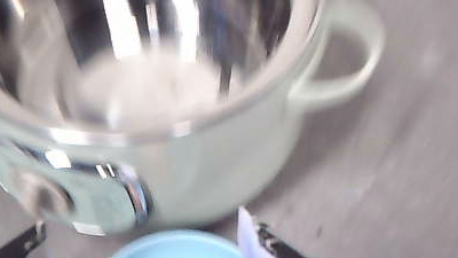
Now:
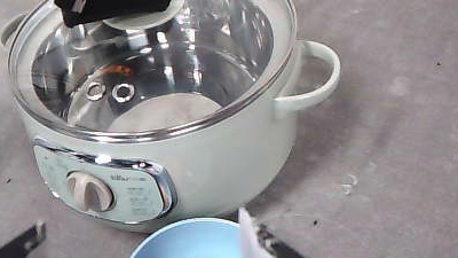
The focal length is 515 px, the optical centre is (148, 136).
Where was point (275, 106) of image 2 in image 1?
[288, 102]
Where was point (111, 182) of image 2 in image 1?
[70, 187]
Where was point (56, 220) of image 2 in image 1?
[7, 205]
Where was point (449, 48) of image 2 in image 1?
out of view
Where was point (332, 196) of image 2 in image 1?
[340, 199]
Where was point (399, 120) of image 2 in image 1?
[426, 107]
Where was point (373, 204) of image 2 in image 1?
[389, 214]
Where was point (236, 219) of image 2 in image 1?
[224, 221]
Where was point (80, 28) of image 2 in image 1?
out of view
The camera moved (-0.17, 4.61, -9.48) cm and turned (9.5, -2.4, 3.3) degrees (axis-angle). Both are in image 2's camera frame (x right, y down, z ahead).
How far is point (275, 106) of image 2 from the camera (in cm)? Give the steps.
Match in image 1: (288, 102)
Lens distortion: small
Corrected for the turn = (288, 102) rotated by (-9.5, 2.4, -3.3) degrees = (312, 179)
Parallax in y = 179 - 106 = 73 px
Pixels from centre = 179 - 136 = 43 px
Depth = (focal length * move down - pixels from centre * move ahead) / parallax = (515 * 4.61 - 43 * (-9.48)) / 73 = (2374.15 - (-407.64)) / 73 = 2781.79 / 73 = 38.1 cm
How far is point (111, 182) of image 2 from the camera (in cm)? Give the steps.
Match in image 1: (70, 187)
Lens distortion: small
Corrected for the turn = (70, 187) rotated by (-9.5, 2.4, -3.3) degrees = (96, 279)
Parallax in y = 279 - 182 = 97 px
Pixels from centre = 279 - 136 = 143 px
Depth = (focal length * move down - pixels from centre * move ahead) / parallax = (515 * 4.61 - 143 * (-9.48)) / 97 = (2374.15 - (-1355.64)) / 97 = 3729.79 / 97 = 38.5 cm
